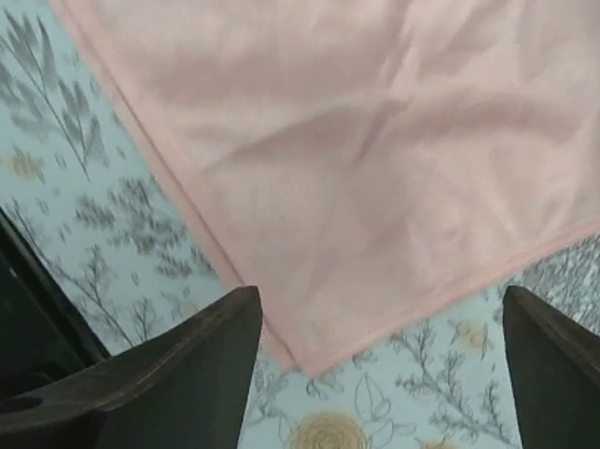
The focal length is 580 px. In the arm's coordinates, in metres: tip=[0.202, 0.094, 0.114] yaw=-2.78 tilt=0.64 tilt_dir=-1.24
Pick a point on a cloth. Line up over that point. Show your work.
Cloth: at (395, 81)
Spot straight below the gripper: (378, 211)
Offset right in the picture ~ 0.009 m
Offset up in the picture ~ 0.057 m
Picture right, in the arm's axes = (cos(yaw), sin(yaw)) = (cos(-2.78), sin(-2.78)) = (-0.935, -0.354)
Picture up, in the arm's axes = (-sin(yaw), cos(yaw)) = (0.354, -0.935)
Move = offset right * picture right + offset up * picture up = 0.009 * (-0.935, -0.354) + 0.057 * (0.354, -0.935) = (0.012, -0.056) m
Target = tip + move = (0.202, 0.094) + (0.012, -0.056) = (0.214, 0.038) m
Length of the move = sqrt(0.012**2 + (-0.056)**2) = 0.057 m
Lined up already (within 0.02 m)? 0.057 >= 0.02, so no
